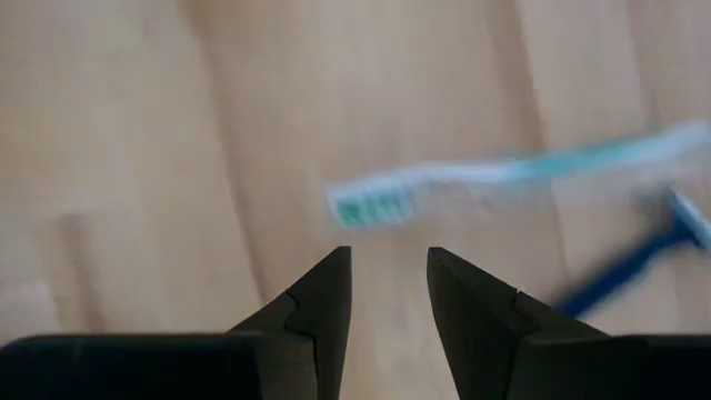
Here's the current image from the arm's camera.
Fingertips to the blue razor near 633,261, what's the distance?
Options: 10.8 inches | 5.0 inches
5.0 inches
Which way is the toothbrush near 522,172 from the hand, and how far along each of the hand's axes?
Options: right: 2.4 inches; up: 0.5 inches; forward: 2.3 inches | left: 2.4 inches; up: 0.5 inches; forward: 2.3 inches
right: 2.4 inches; up: 0.5 inches; forward: 2.3 inches
